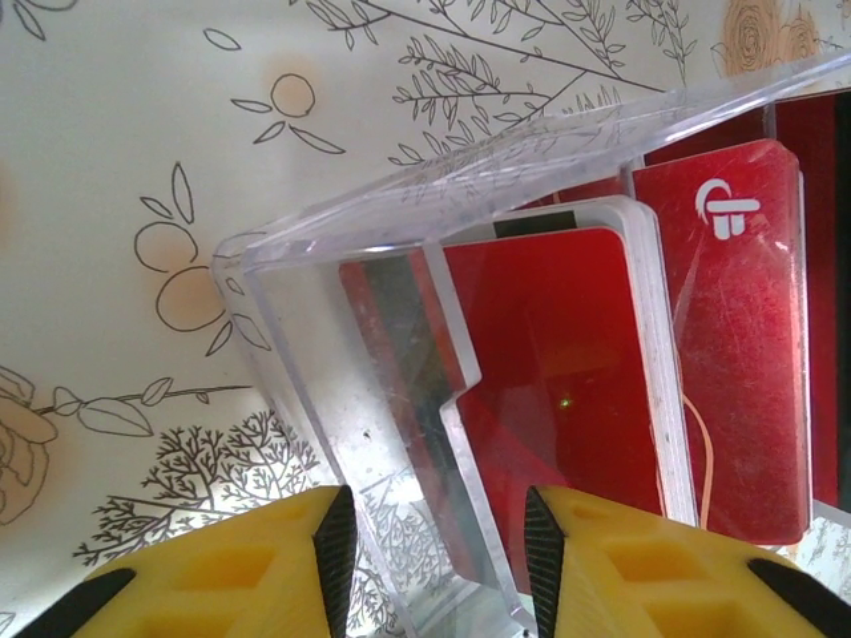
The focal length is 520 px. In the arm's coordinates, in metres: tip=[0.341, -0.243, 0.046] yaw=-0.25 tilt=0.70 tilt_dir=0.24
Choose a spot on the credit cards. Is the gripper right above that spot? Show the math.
Credit cards: at (559, 386)
Where the gripper would land: (364, 459)
Offset right in the picture: about 0.016 m
Offset up in the picture: about 0.024 m
Picture right, in the arm's axes = (cos(yaw), sin(yaw)) = (cos(-0.25), sin(-0.25)) = (0.969, -0.247)
Picture up, in the arm's axes = (-sin(yaw), cos(yaw)) = (0.247, 0.969)
Move = offset right * picture right + offset up * picture up = 0.016 * (0.969, -0.247) + 0.024 * (0.247, 0.969) = (0.021, 0.019) m
Target = tip + move = (0.341, -0.243) + (0.021, 0.019) = (0.362, -0.224) m
Distance to move = sqrt(0.021^2 + 0.019^2) = 0.028 m
Lined up (within 0.02 m)? 0.028 >= 0.02, so no
